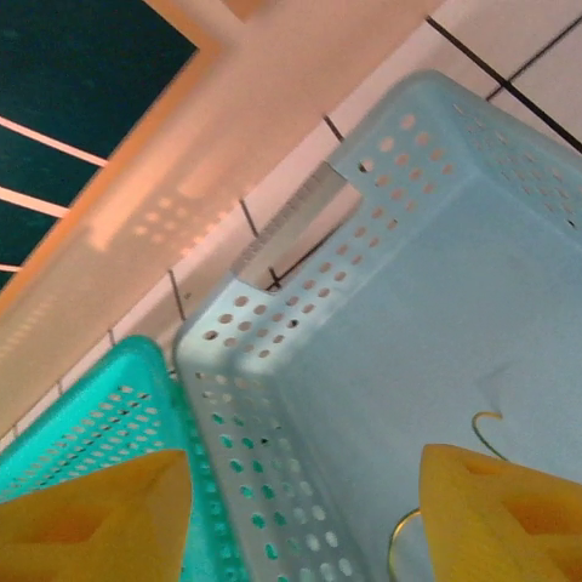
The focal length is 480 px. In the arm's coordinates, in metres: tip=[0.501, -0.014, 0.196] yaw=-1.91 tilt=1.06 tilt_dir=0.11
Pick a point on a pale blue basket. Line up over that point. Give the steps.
Pale blue basket: pixel (303, 353)
Going straight down, the gripper lands at: (536, 497)
Offset right in the image ≈ -0.127 m
Offset up in the image ≈ 0.096 m
Image right, in the arm's axes = (cos(yaw), sin(yaw)) = (cos(-1.91), sin(-1.91)) = (-0.333, -0.943)
Image up, in the arm's axes = (-sin(yaw), cos(yaw)) = (0.943, -0.333)
Move = offset right × image right + offset up × image up = -0.127 × (-0.333, -0.943) + 0.096 × (0.943, -0.333) = (0.133, 0.088) m
Goal = tip + move = (0.501, -0.014) + (0.133, 0.088) = (0.634, 0.074) m
Length of the move = √(0.133² + 0.088²) = 0.159 m
Lined up before moving (within 0.02 m)? 0.159 ≥ 0.02, so no
